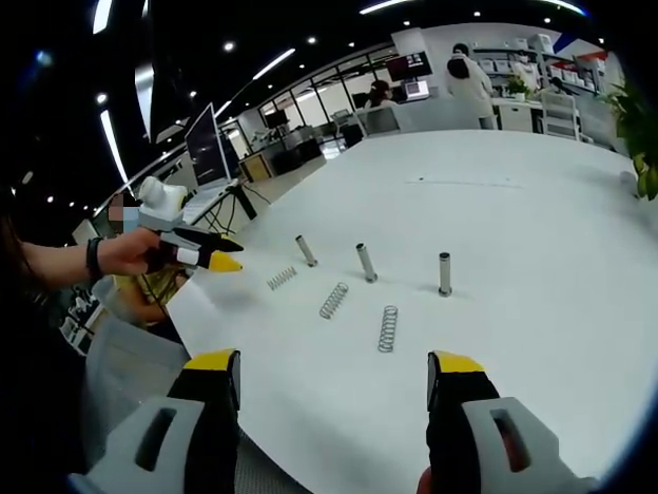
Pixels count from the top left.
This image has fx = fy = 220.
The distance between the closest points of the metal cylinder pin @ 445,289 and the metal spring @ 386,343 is 5.5 centimetres.
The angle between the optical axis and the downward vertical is 58°.
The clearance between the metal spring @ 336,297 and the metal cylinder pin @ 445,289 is 12.5 centimetres.
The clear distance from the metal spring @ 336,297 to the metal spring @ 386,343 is 6.5 centimetres.
